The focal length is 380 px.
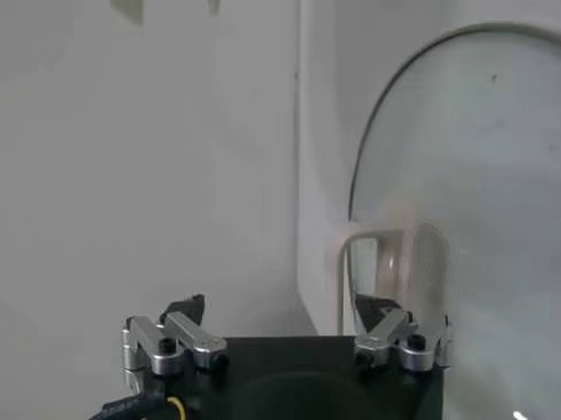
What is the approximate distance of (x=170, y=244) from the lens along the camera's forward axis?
607 mm

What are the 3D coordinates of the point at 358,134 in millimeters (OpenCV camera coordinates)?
(71, -70, 350)

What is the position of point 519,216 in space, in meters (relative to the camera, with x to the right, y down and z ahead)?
(0.105, 0.003, 0.171)

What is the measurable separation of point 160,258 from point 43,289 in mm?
196

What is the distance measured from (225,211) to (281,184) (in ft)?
0.332

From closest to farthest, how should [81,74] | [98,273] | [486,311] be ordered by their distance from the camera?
1. [486,311]
2. [81,74]
3. [98,273]

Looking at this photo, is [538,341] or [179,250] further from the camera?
[179,250]

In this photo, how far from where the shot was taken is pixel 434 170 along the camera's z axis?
23.0 centimetres

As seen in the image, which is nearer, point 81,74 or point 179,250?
point 81,74

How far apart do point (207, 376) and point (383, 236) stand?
196 millimetres

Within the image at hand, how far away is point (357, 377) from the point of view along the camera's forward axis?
5.80 inches

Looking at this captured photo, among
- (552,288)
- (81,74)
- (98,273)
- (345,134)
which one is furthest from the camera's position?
(98,273)

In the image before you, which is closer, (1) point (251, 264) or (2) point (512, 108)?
(2) point (512, 108)

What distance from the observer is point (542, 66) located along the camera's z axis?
15.5cm

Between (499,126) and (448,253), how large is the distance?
0.078 metres

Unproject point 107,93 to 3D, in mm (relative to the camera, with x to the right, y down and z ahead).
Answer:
(-250, -169, 528)

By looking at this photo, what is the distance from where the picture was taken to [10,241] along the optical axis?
0.558 meters

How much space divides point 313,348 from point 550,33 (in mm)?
159

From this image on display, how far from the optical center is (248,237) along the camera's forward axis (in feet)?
2.057

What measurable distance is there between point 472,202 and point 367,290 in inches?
6.46

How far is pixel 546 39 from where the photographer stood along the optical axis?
0.153 m

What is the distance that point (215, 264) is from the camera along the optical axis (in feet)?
2.067

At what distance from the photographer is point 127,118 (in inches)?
21.34
